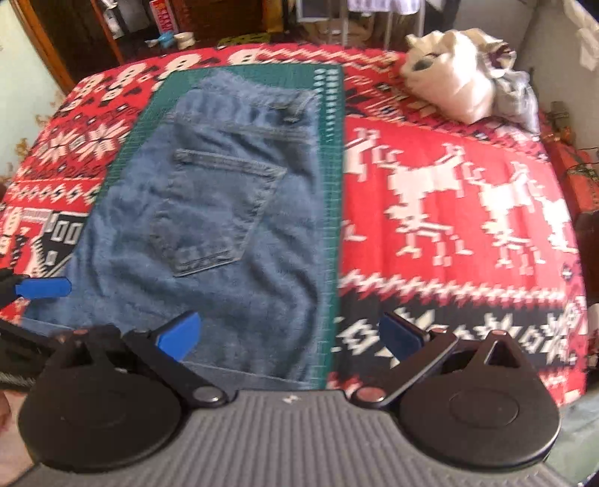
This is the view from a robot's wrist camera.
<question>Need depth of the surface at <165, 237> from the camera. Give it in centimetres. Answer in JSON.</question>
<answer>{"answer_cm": 23.9}</answer>
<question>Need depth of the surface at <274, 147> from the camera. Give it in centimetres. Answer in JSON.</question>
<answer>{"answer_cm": 26.8}</answer>
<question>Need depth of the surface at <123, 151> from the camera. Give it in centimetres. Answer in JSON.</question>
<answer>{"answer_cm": 31.6}</answer>
